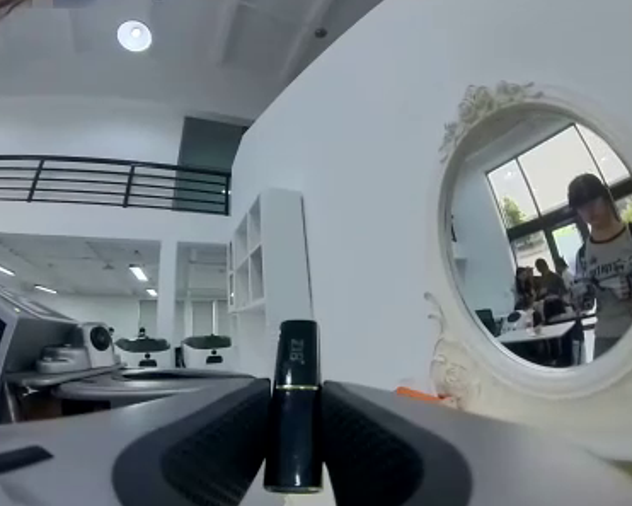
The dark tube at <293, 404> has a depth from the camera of 10.0 cm.
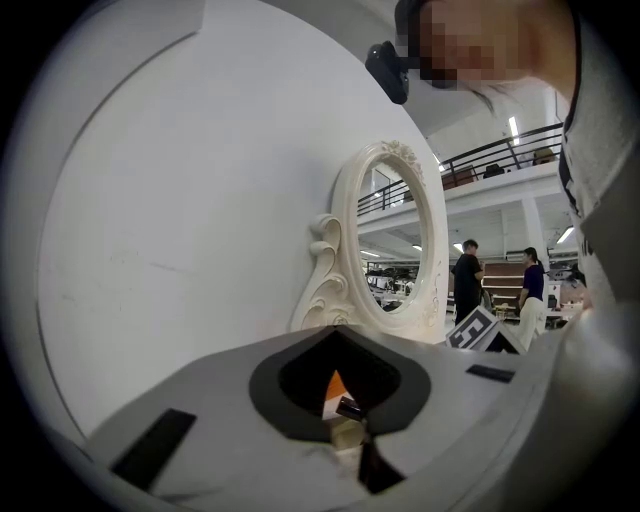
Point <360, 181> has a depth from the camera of 35.9 cm.
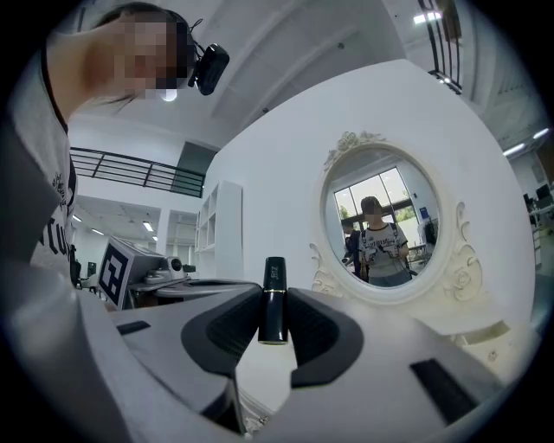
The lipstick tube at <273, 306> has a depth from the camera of 9.7 cm.
